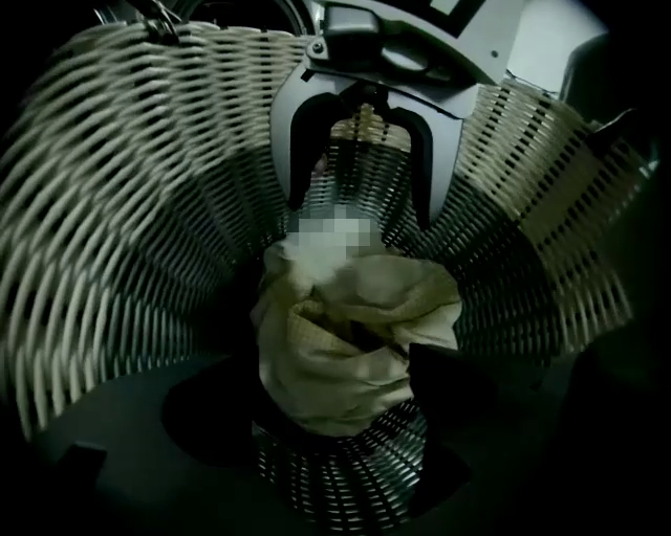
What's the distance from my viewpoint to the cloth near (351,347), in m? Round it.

roughly 0.18 m

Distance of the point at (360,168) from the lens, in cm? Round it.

roughly 22 cm

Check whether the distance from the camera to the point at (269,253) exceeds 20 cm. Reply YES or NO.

YES

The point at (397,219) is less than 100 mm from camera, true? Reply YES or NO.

NO

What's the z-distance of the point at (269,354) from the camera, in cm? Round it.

roughly 20 cm

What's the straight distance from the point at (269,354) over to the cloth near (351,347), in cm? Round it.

roughly 11 cm

